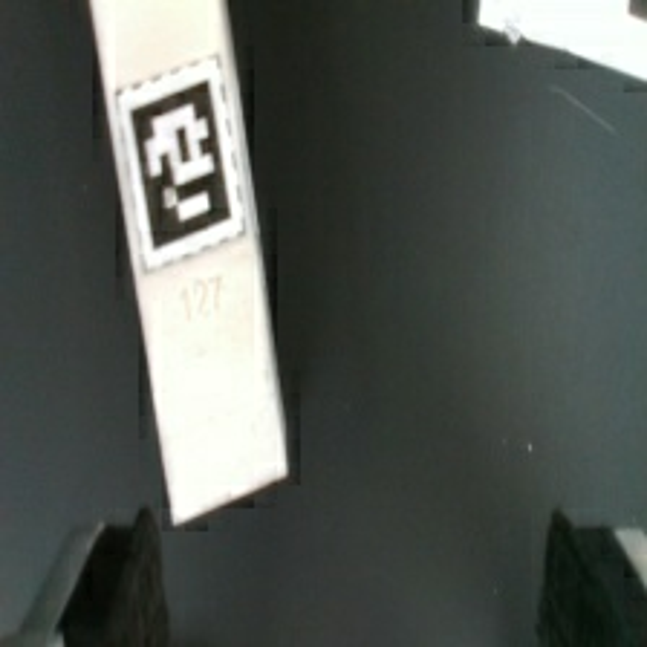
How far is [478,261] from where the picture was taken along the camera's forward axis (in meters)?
0.155

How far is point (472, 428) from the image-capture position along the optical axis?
0.158 metres

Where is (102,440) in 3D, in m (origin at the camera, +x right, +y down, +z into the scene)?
(-0.072, 0.022, 0.146)

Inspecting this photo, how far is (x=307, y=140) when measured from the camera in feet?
0.483

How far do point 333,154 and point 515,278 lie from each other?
6.7 cm

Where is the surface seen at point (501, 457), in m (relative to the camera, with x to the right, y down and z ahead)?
(0.061, 0.027, 0.160)

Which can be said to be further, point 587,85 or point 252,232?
point 587,85

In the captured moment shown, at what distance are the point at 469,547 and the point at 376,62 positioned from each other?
99 millimetres

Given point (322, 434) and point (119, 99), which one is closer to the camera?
point (119, 99)

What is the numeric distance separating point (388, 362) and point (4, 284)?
0.121 m

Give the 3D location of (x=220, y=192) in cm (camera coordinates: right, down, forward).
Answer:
(-2.7, -1.8, 11.6)

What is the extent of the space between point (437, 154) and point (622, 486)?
96 millimetres

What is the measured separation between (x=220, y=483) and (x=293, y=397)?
37mm

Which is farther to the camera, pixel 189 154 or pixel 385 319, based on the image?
pixel 385 319

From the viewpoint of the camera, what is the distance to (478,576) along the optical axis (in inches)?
6.35

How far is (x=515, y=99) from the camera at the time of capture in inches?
6.04

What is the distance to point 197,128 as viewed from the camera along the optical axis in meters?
0.115

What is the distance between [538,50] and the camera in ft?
0.503

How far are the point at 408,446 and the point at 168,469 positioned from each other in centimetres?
7.9

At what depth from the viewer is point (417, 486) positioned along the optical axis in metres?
0.157

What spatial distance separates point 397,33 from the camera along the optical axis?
148 millimetres
